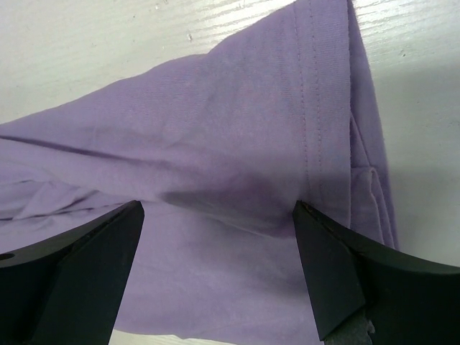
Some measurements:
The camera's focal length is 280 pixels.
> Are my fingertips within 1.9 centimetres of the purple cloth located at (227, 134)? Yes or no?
no
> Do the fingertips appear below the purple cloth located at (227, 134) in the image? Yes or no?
yes
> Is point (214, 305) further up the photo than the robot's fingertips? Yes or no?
no
